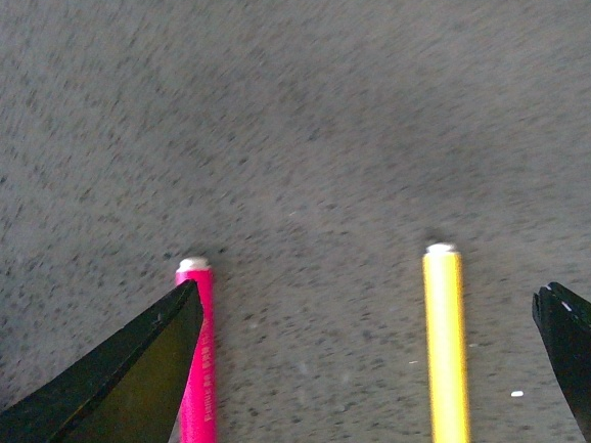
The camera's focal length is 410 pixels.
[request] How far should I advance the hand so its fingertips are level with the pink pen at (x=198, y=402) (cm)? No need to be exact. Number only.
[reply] 4
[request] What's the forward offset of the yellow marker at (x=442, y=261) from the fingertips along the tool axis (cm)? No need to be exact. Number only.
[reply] 8
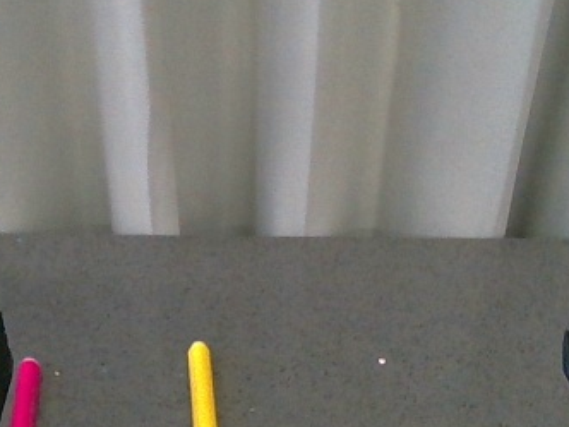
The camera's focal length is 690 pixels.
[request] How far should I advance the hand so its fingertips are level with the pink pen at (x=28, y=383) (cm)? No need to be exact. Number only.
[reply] 26
